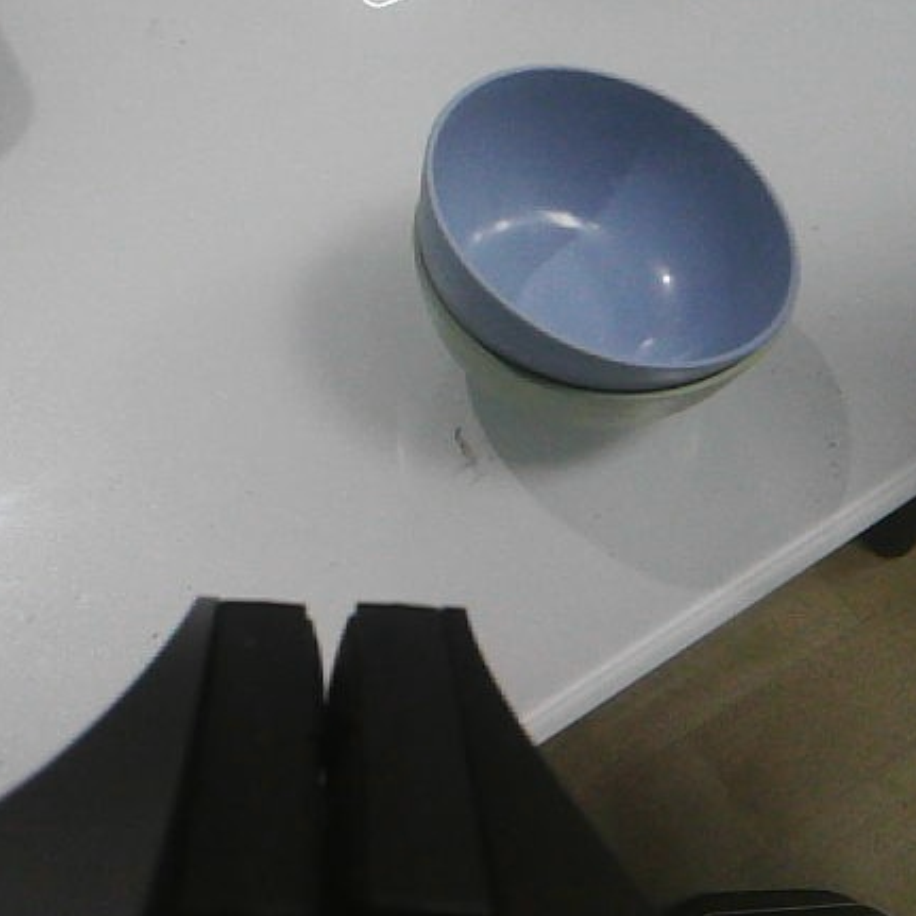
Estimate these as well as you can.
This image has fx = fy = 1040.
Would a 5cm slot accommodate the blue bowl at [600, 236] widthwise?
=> No.
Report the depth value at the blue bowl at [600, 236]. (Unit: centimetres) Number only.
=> 41.1
